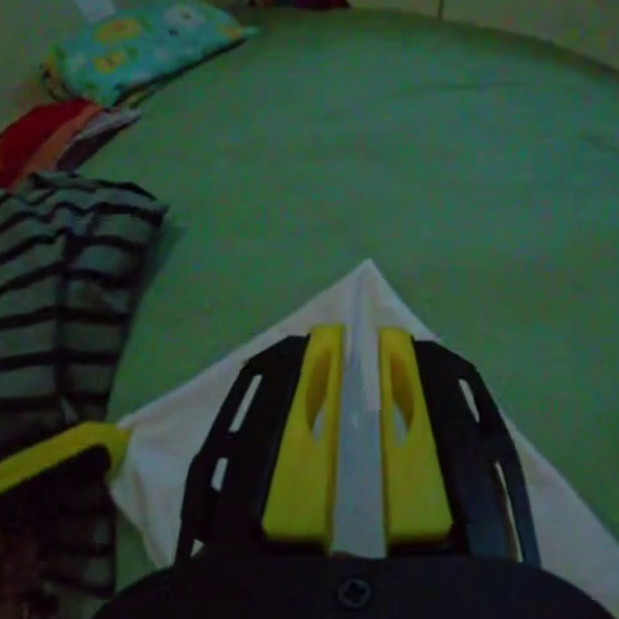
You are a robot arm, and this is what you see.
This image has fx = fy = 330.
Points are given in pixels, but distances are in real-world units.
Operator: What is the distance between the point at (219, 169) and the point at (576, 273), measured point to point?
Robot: around 43.5 cm
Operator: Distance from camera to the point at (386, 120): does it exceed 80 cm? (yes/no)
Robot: no
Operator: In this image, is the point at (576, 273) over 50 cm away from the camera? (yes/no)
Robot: no
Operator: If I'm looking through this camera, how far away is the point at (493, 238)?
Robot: around 28.9 cm
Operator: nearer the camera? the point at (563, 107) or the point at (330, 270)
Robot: the point at (330, 270)
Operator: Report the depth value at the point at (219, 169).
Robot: around 42.1 cm
